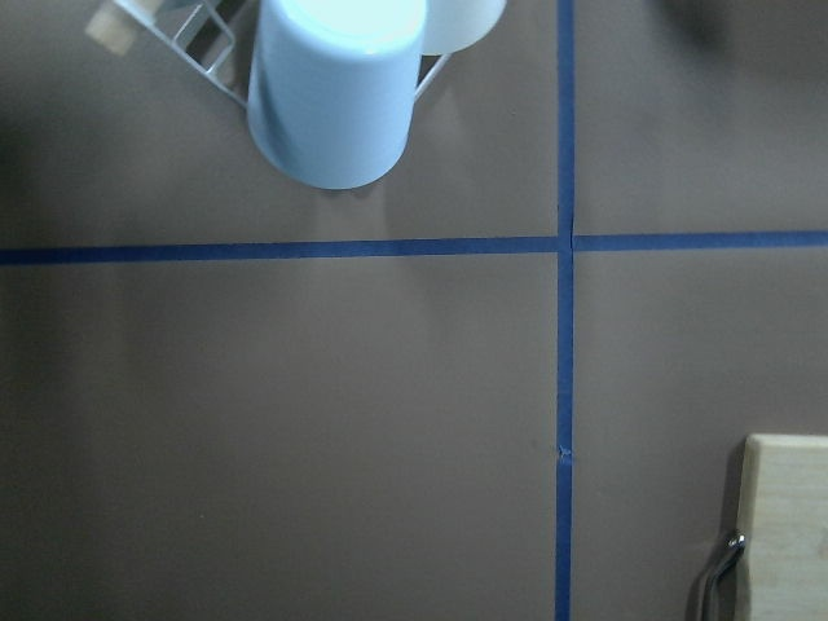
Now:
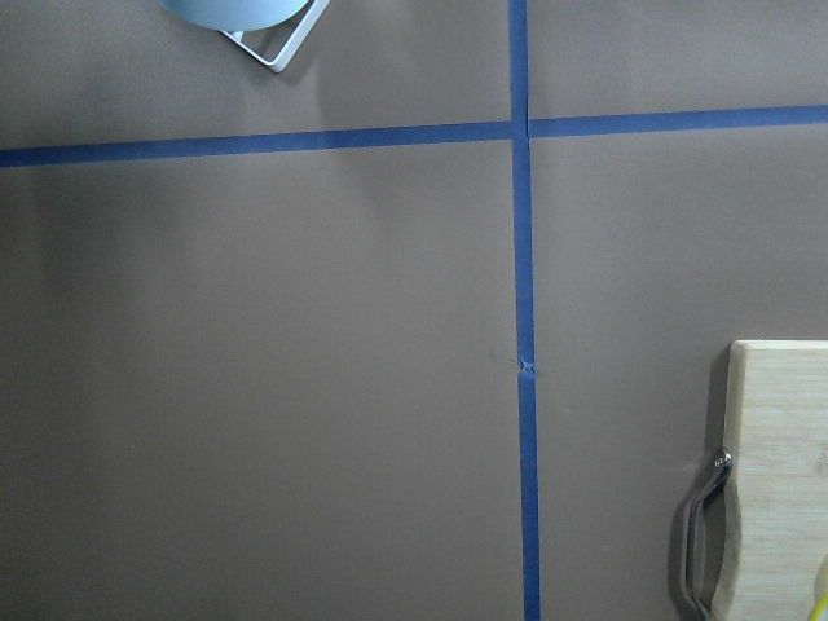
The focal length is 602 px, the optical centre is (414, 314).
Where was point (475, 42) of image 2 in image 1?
[527, 166]
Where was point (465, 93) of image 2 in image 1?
[516, 211]
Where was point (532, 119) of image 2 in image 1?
[576, 235]
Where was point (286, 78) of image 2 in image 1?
[356, 192]
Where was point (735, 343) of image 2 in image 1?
[750, 438]
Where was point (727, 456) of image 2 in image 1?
[741, 538]
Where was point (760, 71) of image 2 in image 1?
[779, 200]
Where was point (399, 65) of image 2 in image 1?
[458, 184]
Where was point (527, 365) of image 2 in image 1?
[565, 452]
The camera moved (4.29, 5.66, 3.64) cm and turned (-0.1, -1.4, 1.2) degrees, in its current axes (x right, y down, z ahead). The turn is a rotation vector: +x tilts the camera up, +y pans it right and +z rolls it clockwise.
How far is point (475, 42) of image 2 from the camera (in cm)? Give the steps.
In image 1: (527, 166)
Lens distortion: small
Corrected for the turn = (527, 166) rotated by (0.1, 1.4, -1.2) degrees = (539, 162)
Parallax in y = 162 - 42 = 120 px
Pixels from centre = 162 - 314 = -152 px
Depth = (focal length * move down - pixels from centre * move ahead) / parallax = (602 * 5.66 - (-152) * 3.64) / 120 = (3407.32 - (-553.28)) / 120 = 3960.6 / 120 = 33.0 cm
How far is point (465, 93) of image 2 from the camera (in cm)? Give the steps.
In image 1: (516, 211)
Lens distortion: small
Corrected for the turn = (516, 211) rotated by (0.1, 1.4, -1.2) degrees = (529, 207)
Parallax in y = 207 - 93 = 114 px
Pixels from centre = 207 - 314 = -107 px
Depth = (focal length * move down - pixels from centre * move ahead) / parallax = (602 * 5.66 - (-107) * 3.64) / 114 = (3407.32 - (-389.48)) / 114 = 3796.8 / 114 = 33.3 cm
